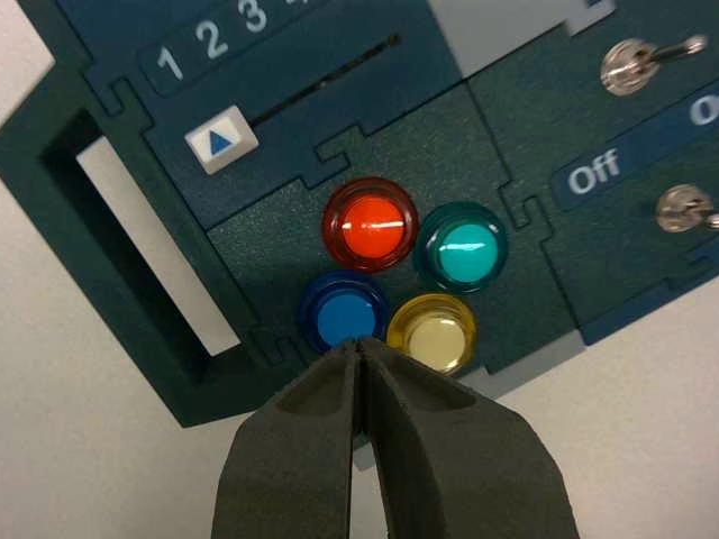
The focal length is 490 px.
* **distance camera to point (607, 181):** 6.9 in
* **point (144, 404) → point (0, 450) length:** 3.4 in
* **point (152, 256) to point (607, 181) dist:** 8.2 in
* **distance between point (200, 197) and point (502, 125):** 4.1 in
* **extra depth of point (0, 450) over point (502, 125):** 3.7 in
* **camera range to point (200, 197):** 6.2 in
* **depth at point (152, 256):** 9.7 in
